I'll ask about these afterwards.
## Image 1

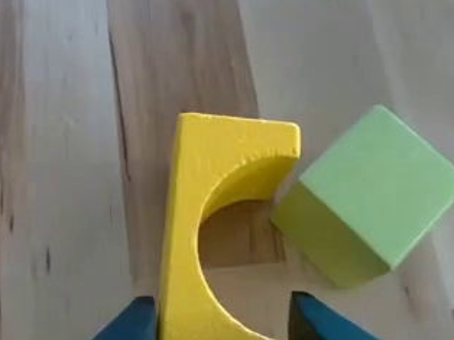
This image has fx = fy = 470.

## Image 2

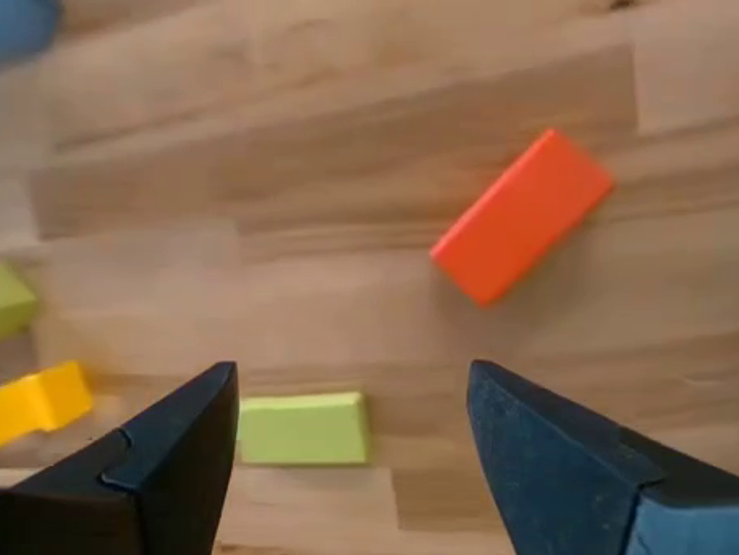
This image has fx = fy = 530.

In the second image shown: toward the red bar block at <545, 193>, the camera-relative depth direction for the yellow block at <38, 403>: closer
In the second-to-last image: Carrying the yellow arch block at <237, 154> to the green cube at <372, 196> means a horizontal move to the right in the frame.
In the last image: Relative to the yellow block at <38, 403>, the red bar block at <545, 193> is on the right in the image.
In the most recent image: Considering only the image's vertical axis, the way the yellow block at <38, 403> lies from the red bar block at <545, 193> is down.
